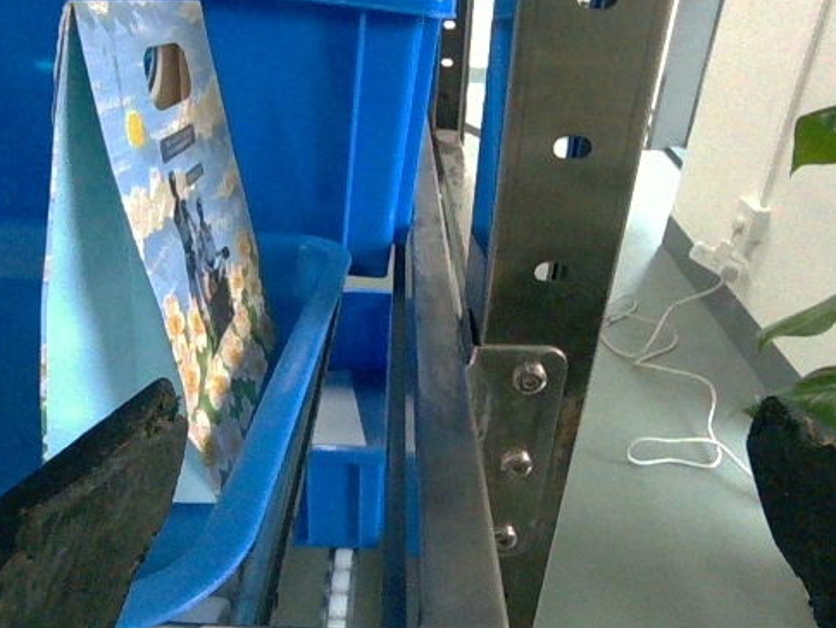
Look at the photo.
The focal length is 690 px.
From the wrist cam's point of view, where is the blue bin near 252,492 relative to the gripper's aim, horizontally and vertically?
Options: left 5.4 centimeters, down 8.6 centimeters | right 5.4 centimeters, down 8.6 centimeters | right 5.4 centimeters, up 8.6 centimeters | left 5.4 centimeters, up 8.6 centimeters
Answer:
left 5.4 centimeters, down 8.6 centimeters
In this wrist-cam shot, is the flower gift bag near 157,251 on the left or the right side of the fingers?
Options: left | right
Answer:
left
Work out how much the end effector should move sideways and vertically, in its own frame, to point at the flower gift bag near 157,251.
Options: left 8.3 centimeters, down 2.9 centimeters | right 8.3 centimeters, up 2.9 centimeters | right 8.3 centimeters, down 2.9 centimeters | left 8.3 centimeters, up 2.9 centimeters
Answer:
left 8.3 centimeters, down 2.9 centimeters
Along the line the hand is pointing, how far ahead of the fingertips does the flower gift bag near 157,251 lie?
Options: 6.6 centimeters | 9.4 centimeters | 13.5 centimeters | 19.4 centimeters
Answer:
9.4 centimeters
